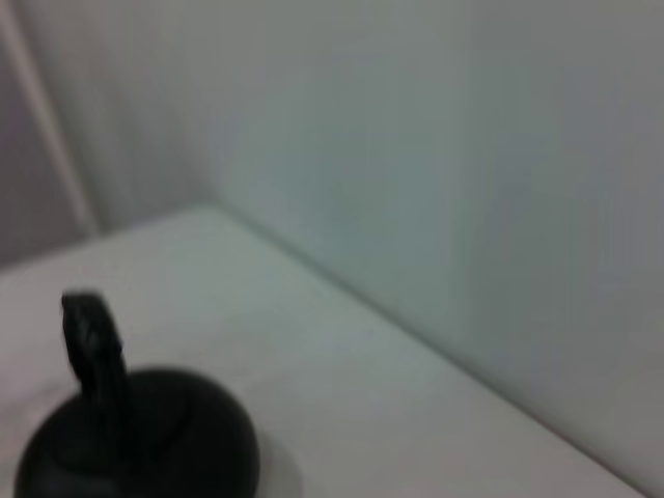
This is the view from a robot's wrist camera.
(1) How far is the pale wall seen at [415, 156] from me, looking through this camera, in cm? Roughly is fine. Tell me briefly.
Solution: The pale wall seen at [415, 156] is at a depth of 46 cm.
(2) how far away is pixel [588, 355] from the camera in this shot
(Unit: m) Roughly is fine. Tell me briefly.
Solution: Looking through the camera, pixel [588, 355] is about 0.41 m away.
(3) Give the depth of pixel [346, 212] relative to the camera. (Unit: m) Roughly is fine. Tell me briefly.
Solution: The range from the camera to pixel [346, 212] is 0.57 m.
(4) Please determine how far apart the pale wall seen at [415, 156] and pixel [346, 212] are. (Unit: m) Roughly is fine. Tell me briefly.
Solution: Measured in 3D, the distance from the pale wall seen at [415, 156] to pixel [346, 212] is 0.12 m.
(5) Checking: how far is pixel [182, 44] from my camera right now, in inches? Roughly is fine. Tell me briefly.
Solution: Pixel [182, 44] sits 27 in from the camera.
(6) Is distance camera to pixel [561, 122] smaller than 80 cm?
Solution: Yep.
